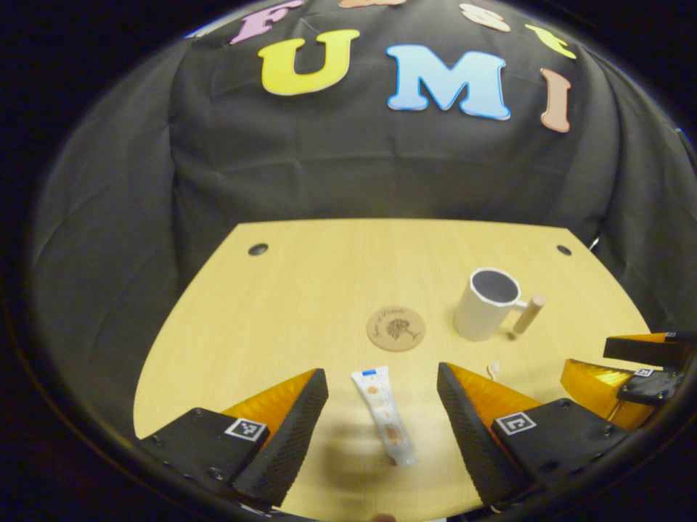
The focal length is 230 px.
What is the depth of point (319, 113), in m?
0.666
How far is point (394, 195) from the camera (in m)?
0.845
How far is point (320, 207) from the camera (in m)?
0.880
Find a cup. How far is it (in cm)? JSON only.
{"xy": [495, 280], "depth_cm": 35.9}
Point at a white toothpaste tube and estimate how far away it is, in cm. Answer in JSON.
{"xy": [372, 379], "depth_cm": 29.7}
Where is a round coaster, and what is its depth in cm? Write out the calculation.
Location: (395, 323)
Endpoints: (367, 328), (425, 328)
Size in the image = 425 − 367 = 58 px
Real size ≈ 10.2 cm
Depth = focal length × real size / size in the image = 230 × 10.2 / 58 = 40.4 cm
